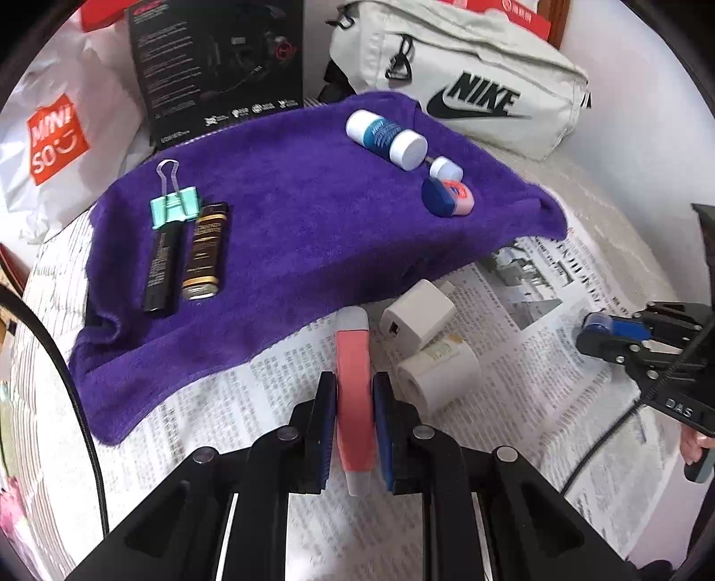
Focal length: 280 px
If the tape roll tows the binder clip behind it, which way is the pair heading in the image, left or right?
right
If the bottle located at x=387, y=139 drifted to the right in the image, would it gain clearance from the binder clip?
yes
